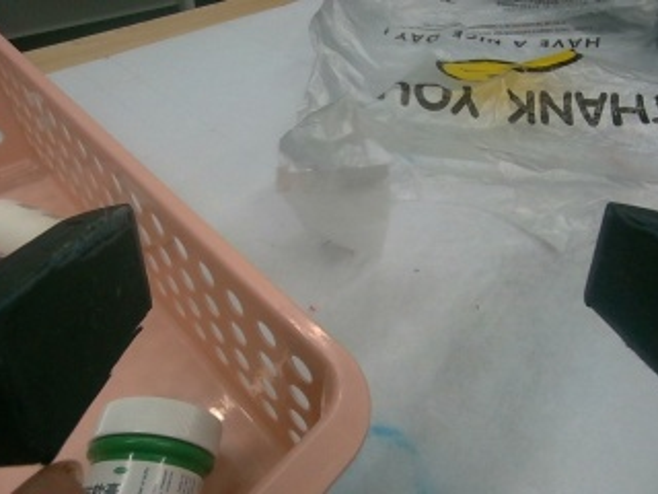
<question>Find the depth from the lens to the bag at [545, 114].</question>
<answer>~342 millimetres</answer>
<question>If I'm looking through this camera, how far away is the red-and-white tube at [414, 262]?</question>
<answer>red-and-white tube not visible</answer>
